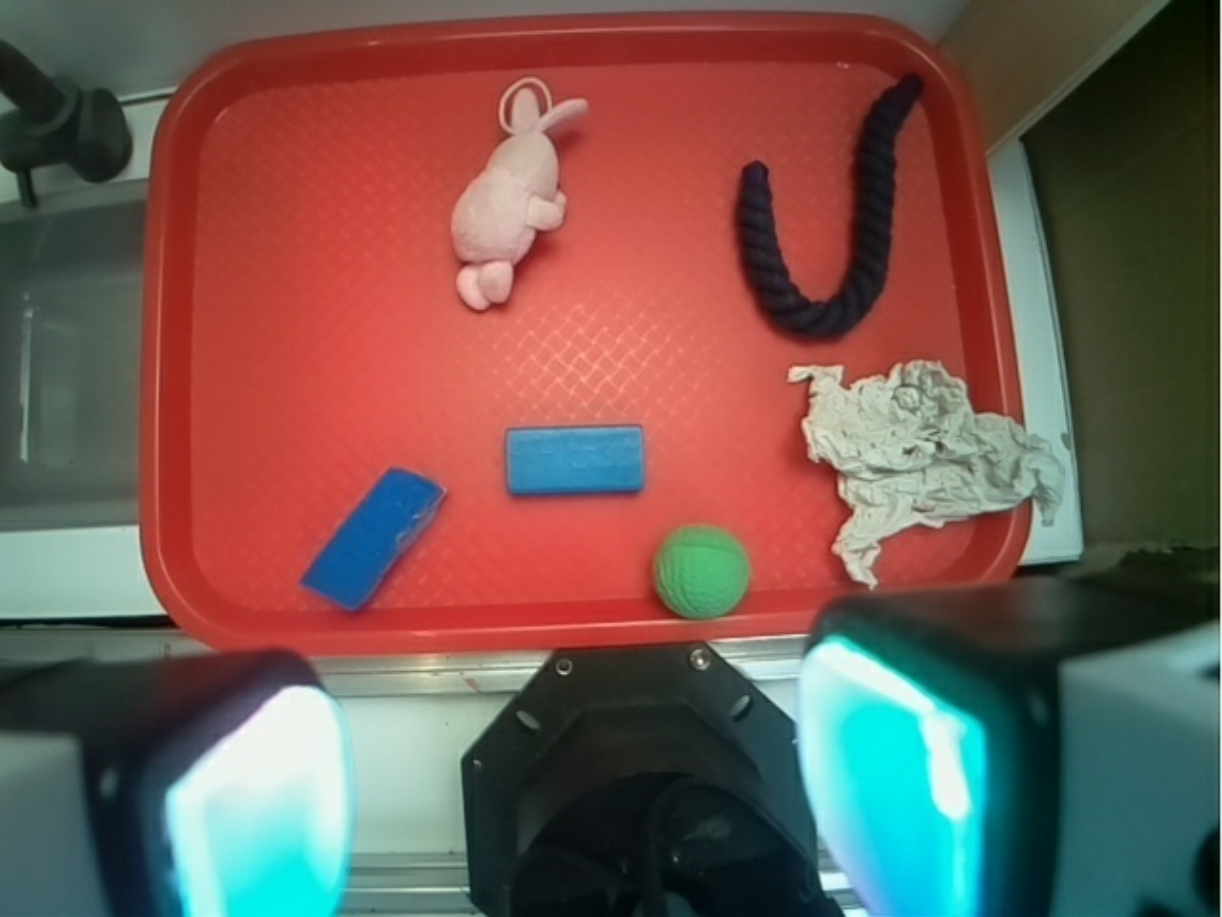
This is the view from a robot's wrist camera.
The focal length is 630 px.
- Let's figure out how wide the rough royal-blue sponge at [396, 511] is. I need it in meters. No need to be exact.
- Best guess: 0.03 m.
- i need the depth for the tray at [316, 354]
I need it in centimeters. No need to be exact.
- Looks like 30 cm.
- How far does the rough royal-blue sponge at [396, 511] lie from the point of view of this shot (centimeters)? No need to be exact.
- Looks like 27 cm.
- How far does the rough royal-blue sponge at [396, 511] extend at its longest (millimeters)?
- around 66 mm
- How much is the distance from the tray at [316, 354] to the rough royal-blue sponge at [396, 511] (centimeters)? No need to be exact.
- approx 9 cm
